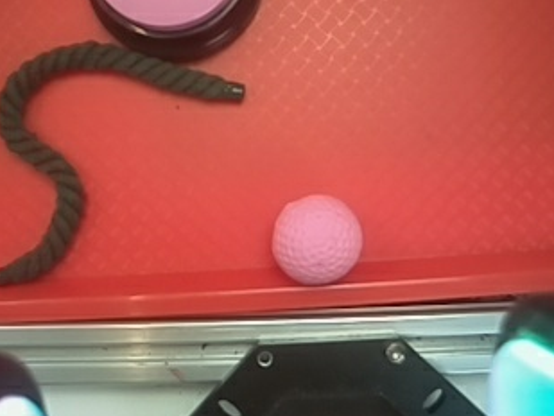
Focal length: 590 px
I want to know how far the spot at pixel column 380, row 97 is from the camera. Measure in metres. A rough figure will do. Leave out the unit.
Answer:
0.29
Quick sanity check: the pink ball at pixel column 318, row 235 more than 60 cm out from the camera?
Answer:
No
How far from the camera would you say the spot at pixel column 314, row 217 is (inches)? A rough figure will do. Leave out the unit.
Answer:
11
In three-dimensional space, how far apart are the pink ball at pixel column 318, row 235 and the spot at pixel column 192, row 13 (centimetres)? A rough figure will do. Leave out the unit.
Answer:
11
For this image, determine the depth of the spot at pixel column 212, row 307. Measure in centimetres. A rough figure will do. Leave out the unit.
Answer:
28
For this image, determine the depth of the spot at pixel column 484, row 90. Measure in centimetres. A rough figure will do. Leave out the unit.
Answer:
29
